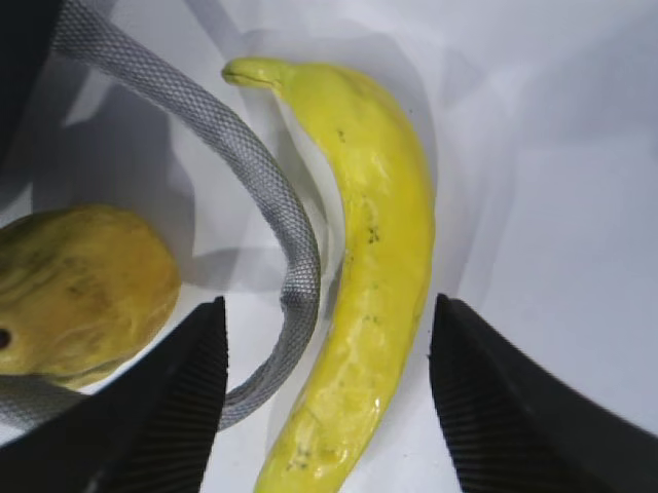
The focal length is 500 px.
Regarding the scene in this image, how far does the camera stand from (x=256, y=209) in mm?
224

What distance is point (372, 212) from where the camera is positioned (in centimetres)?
17.9

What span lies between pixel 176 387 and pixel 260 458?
177 millimetres

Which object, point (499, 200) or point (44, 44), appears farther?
point (499, 200)

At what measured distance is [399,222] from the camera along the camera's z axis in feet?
0.580

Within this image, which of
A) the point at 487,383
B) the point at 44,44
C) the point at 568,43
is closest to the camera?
the point at 487,383

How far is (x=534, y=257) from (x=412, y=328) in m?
0.065

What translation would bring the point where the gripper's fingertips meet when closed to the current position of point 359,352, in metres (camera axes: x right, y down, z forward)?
(0.011, 0.021, 0.064)

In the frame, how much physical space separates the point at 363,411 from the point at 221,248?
0.311 ft

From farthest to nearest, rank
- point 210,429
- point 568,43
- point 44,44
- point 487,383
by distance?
point 568,43 → point 44,44 → point 210,429 → point 487,383

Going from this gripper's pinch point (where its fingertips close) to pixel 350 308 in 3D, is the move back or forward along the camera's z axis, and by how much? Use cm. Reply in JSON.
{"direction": "forward", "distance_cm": 6.4}

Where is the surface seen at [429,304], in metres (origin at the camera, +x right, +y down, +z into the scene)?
(0.042, 0.033, 0.218)

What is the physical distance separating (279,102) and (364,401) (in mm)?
126

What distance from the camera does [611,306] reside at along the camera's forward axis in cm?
20.6

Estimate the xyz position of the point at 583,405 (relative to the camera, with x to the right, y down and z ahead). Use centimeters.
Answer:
(3.8, 2.7, 7.6)

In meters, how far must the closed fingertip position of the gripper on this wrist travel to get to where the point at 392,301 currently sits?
0.063

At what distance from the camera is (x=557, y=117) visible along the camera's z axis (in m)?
0.201

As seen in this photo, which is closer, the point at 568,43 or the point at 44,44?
the point at 44,44

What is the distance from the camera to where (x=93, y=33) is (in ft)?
0.535

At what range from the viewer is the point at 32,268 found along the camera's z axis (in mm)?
162

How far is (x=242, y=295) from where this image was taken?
231mm

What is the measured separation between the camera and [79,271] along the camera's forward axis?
16.7cm

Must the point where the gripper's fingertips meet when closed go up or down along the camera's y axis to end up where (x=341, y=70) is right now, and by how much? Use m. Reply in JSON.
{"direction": "up", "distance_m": 0.086}

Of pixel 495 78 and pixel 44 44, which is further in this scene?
pixel 495 78

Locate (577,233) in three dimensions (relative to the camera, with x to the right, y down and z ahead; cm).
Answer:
(9.9, 0.2, 20.5)

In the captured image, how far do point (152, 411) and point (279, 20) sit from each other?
7.14 inches

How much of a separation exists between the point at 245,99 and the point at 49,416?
13.9 cm
